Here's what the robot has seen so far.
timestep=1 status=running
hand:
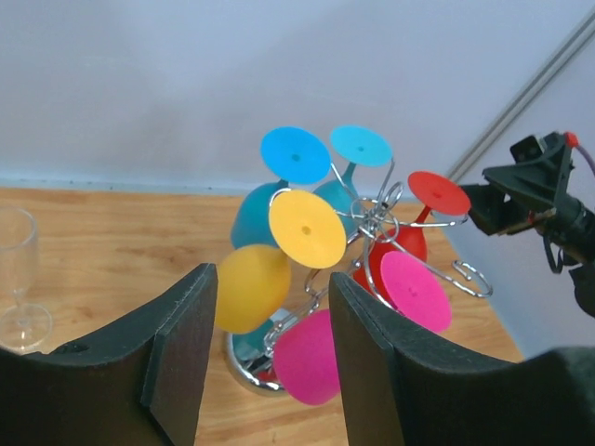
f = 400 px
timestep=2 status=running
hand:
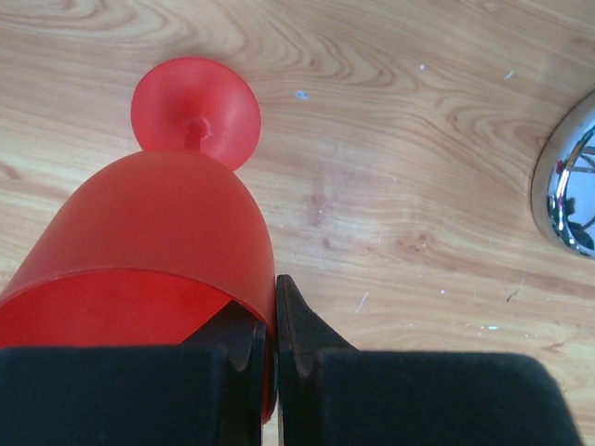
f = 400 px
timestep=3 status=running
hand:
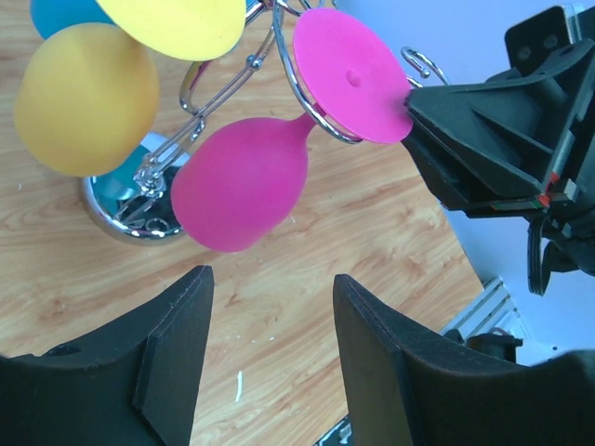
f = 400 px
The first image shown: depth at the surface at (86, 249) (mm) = 609
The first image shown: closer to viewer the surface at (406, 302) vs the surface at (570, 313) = surface at (406, 302)
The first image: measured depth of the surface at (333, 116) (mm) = 787
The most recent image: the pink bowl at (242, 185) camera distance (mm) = 237
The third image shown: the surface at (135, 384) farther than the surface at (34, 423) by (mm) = 24
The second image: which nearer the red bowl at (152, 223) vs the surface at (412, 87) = red bowl at (152, 223)
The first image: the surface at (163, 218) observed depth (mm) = 710
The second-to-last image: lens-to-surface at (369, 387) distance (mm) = 33
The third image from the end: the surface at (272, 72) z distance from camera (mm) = 666
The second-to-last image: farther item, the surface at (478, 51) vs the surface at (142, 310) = surface at (478, 51)
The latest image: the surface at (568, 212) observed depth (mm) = 249
